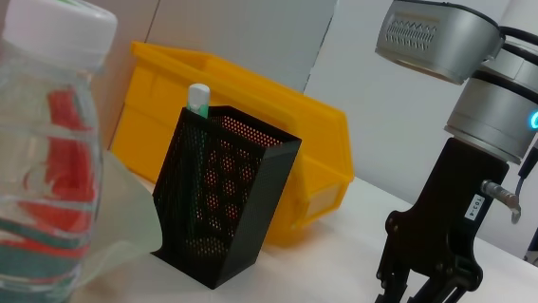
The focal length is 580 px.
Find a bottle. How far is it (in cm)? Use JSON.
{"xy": [47, 155], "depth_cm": 18.5}
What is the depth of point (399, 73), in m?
0.880
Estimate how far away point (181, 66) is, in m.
0.522
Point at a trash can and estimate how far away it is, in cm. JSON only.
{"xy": [286, 126], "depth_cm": 48.3}
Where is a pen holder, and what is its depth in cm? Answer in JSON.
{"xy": [223, 201], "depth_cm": 40.0}
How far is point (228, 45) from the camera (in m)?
0.699
